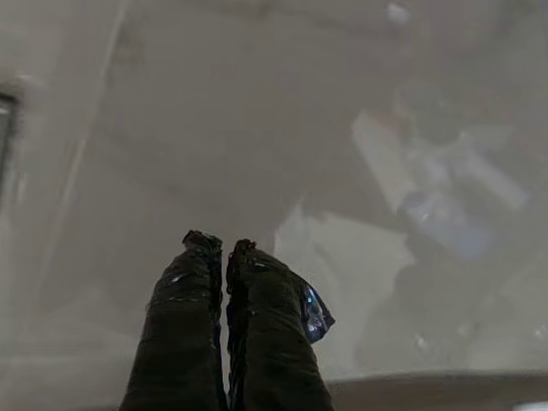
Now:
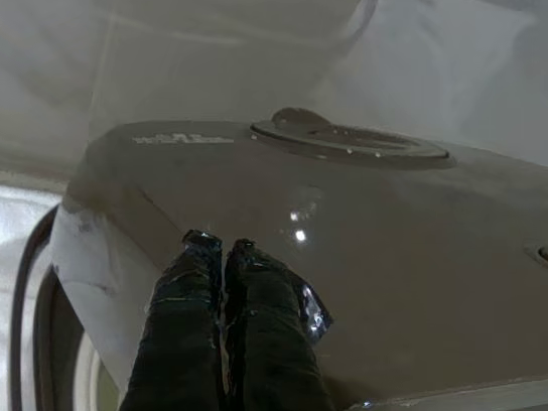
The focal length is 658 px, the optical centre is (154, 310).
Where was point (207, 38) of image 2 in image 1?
[116, 329]
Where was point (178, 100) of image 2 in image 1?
[91, 374]
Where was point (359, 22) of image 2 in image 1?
hidden
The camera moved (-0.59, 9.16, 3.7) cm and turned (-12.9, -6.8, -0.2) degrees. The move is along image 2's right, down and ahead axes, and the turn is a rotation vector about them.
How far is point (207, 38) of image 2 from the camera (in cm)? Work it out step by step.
Match in image 1: (116, 329)
Lens distortion: small
Corrected for the turn = (116, 329) rotated by (12.9, 6.8, 0.2) degrees = (195, 179)
Parallax in y = 179 − 38 = 141 px
Pixels from centre = 179 − 310 = -131 px
Depth = (focal length × move down − pixels from centre × move ahead) ÷ parallax = (658 × 9.16 − (-131) × 3.7) ÷ 141 = (6027.28 − (-484.7)) ÷ 141 = 6511.98 ÷ 141 = 46.2 cm
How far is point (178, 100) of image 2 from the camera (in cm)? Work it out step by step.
Match in image 1: (91, 374)
Lens distortion: small
Corrected for the turn = (91, 374) rotated by (12.9, 6.8, 0.2) degrees = (170, 225)
Parallax in y = 225 − 100 = 125 px
Pixels from centre = 225 − 310 = -85 px
Depth = (focal length × move down − pixels from centre × move ahead) ÷ parallax = (658 × 9.16 − (-85) × 3.7) ÷ 125 = (6027.28 − (-314.5)) ÷ 125 = 6341.78 ÷ 125 = 50.7 cm
